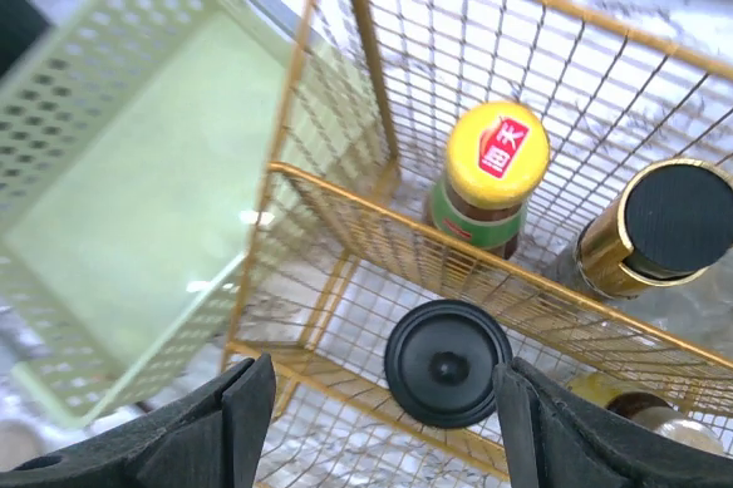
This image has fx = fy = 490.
Query: Relative to my fingertips, how far to the side is the gold bottle near <678, 220>, in inches? Round it. Tell me briefly.
Result: Something like 4 in to the right.
Query: So is the yellow-capped bottle near <497, 157> left of the fingers, or right of them? Tell me briefly.
Result: Confirmed: right.
Query: Find the left/right offset of the black-lidded bottle near <448, 361> relative to the tips of the gripper. (in inches) Round it. Tell me briefly.
Result: 1 in to the right.
